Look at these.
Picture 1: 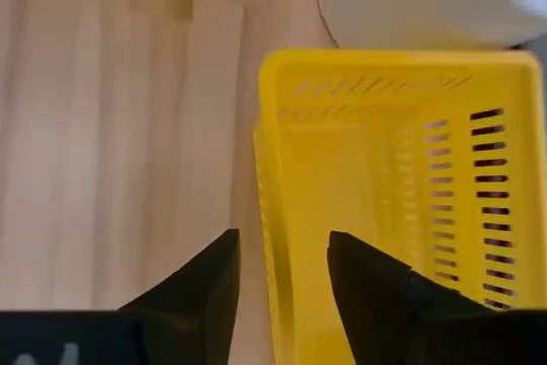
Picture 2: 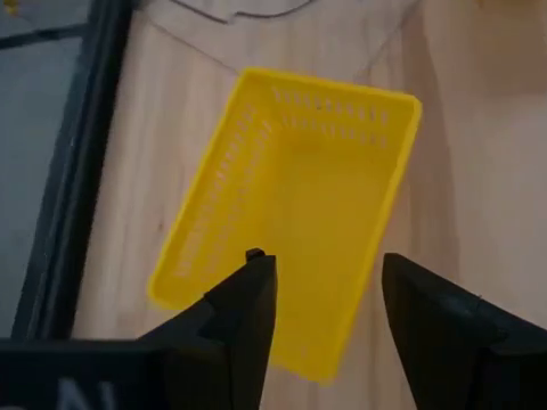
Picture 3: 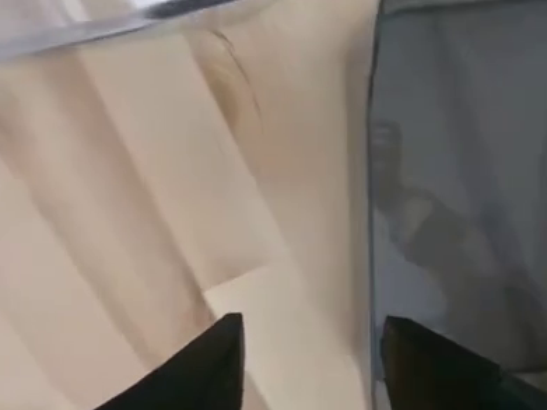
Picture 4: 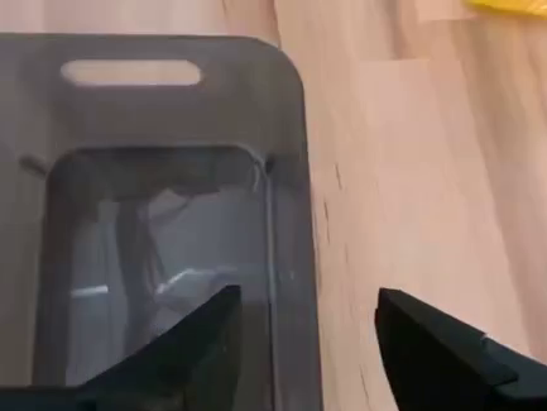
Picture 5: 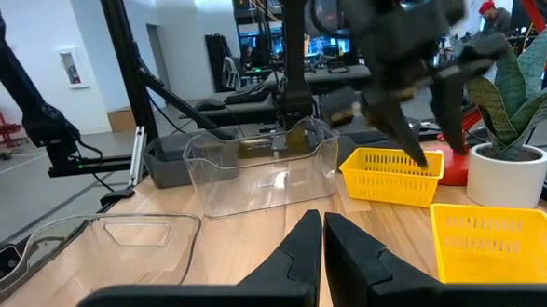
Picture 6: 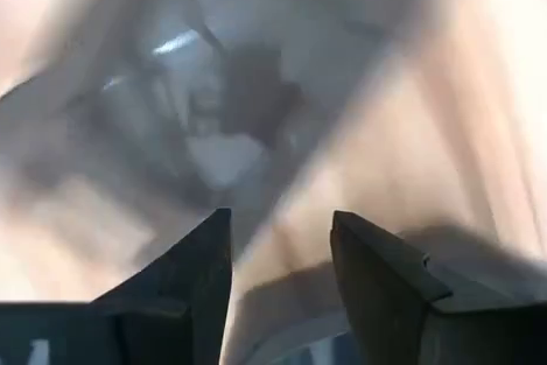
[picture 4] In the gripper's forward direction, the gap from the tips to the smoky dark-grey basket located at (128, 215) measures 4.7 inches.
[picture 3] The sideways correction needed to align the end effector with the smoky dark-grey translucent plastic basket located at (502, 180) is 3.6 inches right.
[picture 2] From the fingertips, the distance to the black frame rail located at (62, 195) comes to 10.0 inches.
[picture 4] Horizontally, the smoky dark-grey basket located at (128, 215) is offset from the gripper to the left.
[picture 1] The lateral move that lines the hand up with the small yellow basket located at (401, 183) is 2.4 inches right.
